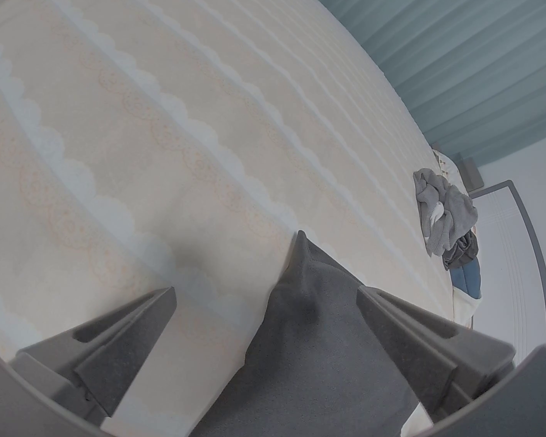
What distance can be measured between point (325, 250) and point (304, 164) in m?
0.080

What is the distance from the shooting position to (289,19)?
0.940 ft

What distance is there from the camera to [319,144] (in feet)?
0.683

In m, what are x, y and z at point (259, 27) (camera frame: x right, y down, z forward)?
(-0.017, -0.273, 0.211)

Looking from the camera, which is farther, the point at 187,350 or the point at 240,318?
the point at 240,318

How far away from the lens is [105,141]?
8.7 cm

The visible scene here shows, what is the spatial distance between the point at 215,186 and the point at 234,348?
3.94 inches

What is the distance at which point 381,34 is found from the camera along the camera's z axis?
826mm

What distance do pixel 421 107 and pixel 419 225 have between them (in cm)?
124.9

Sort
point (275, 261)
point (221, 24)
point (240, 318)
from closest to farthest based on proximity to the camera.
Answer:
point (240, 318)
point (275, 261)
point (221, 24)

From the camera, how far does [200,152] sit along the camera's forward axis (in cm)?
12.2

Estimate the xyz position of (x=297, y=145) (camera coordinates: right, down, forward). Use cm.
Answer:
(2.4, -7.0, 18.4)

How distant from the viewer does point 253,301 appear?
123 millimetres

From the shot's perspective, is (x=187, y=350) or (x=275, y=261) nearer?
(x=187, y=350)

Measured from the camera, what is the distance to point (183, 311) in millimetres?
97

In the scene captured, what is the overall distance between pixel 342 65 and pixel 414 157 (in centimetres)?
36.6

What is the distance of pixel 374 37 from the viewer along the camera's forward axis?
85.9 centimetres

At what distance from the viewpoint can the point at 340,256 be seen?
18.3cm

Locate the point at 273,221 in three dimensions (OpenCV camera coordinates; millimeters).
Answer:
(0, 2, 147)

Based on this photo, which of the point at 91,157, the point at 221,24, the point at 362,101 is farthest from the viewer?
the point at 362,101

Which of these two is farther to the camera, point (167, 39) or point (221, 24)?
point (221, 24)

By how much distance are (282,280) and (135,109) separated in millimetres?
151

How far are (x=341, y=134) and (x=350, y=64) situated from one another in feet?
1.200
